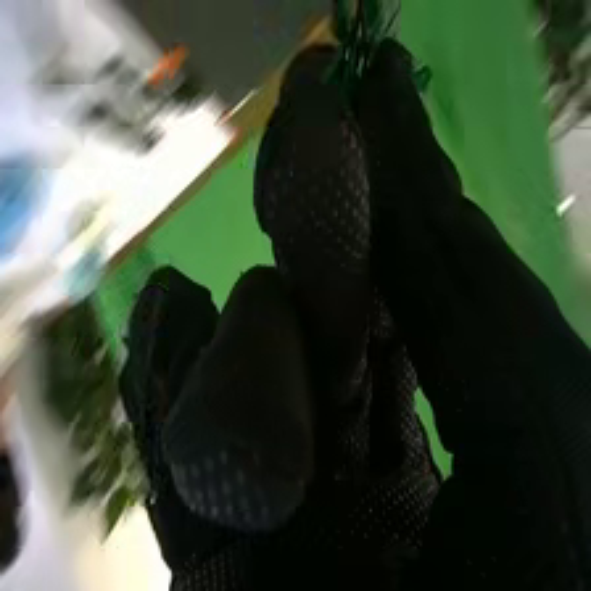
- Is point column 40, row 172 at a shallower depth than point column 54, row 489? Answer in JSON.
- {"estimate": true}
- Which object lies further away from the lens, point column 85, row 62 or point column 48, row 534? Answer in JSON.
- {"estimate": "point column 48, row 534"}
- Camera-wise, point column 125, row 175 or point column 122, row 499, which is closer? Answer in JSON.
- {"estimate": "point column 125, row 175"}
- Give the depth of point column 75, row 555 relative to the camera. (Unit: feet) Answer in JSON.
- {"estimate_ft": 8}
